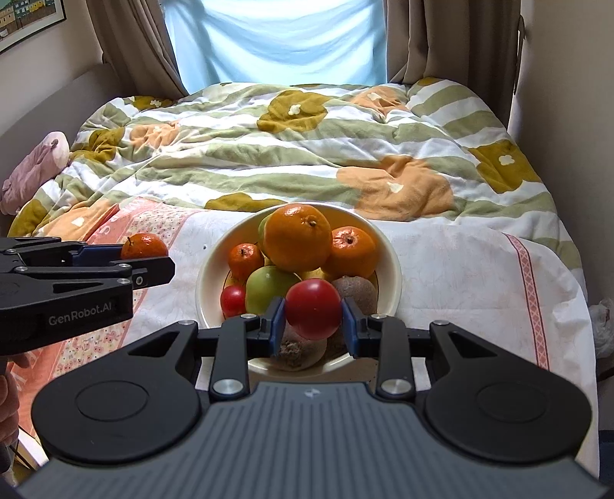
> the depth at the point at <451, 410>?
0.045 meters
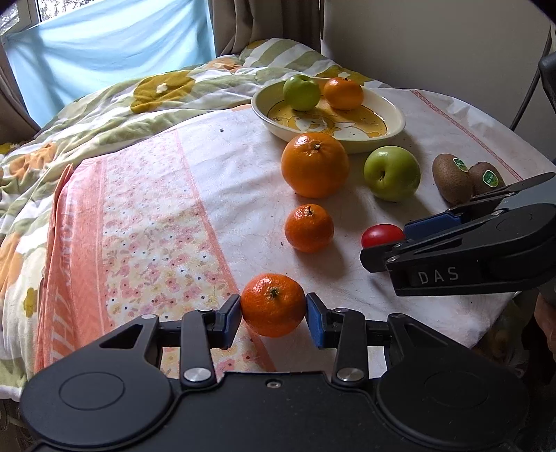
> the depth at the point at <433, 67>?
0.694 meters
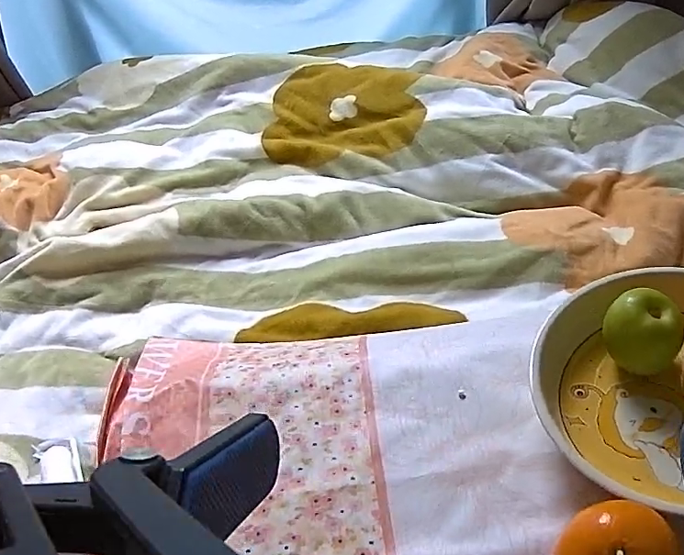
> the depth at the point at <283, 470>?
0.397 meters
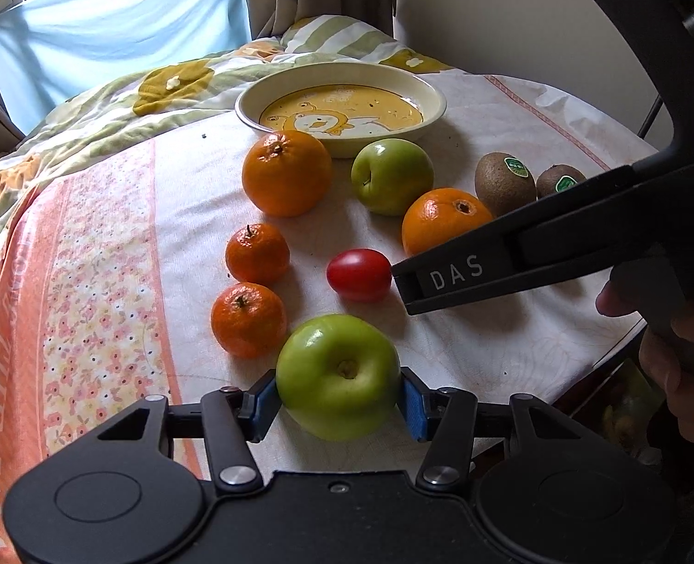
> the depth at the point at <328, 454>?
0.142 meters
